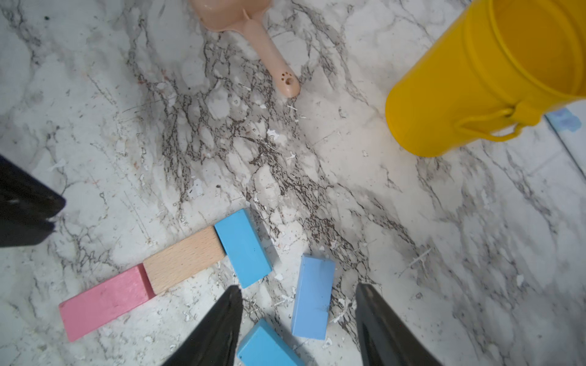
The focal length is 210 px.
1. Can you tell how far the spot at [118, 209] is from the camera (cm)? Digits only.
18.6
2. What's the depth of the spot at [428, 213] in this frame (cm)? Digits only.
21.7
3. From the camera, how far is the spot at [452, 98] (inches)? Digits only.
6.1
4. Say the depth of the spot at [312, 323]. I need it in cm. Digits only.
17.6
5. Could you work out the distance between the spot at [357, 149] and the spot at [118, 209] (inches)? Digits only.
9.3
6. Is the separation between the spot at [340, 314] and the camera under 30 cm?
yes
